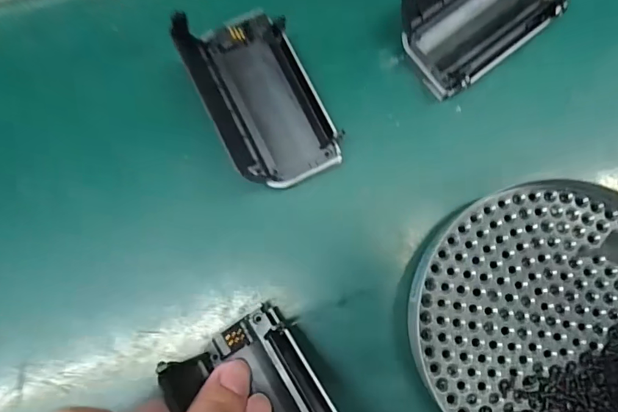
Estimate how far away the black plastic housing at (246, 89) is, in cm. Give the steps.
Edges: (184, 13), (267, 186)
True size ~ 7.7 cm
Size in the image = sqrt((267 - 184)**2 + (186 - 13)**2) = 192 px
Focal length ~ 430 px
Distance = focal length * true size / size in the image = 430 * 7.7 / 192 = 17.2 cm
